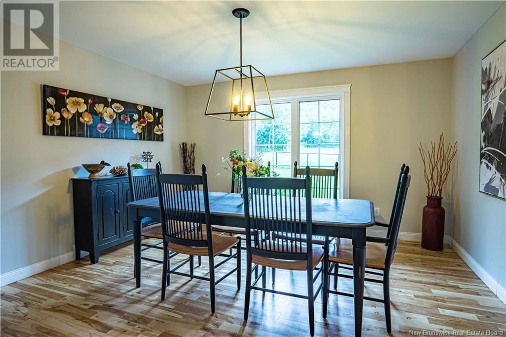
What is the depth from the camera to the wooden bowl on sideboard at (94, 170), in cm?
327.1
